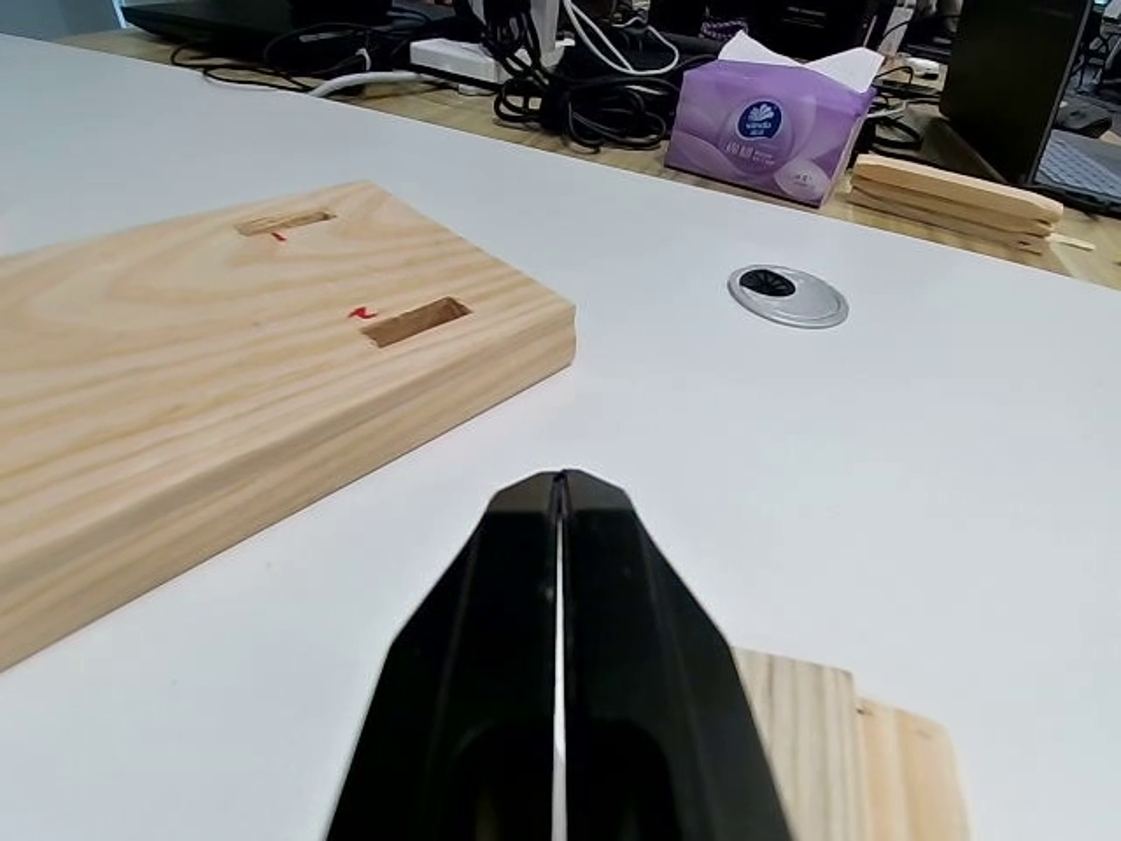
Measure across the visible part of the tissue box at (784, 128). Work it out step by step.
Actual size ~ 12.3 cm
Edge pixels: (680, 100), (852, 147)
Size in the image = sqrt((852 - 680)**2 + (147 - 100)**2) = 178 px
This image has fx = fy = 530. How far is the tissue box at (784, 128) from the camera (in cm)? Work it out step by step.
Distance = focal length * actual size / size in the image = 530 * 12.3 / 178 = 36.6 cm
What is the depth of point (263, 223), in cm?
20.8
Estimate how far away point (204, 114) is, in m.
0.359
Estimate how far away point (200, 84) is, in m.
0.407
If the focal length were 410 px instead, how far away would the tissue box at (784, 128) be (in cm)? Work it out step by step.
Distance = focal length * actual size / size in the image = 410 * 12.3 / 178 = 28.3 cm
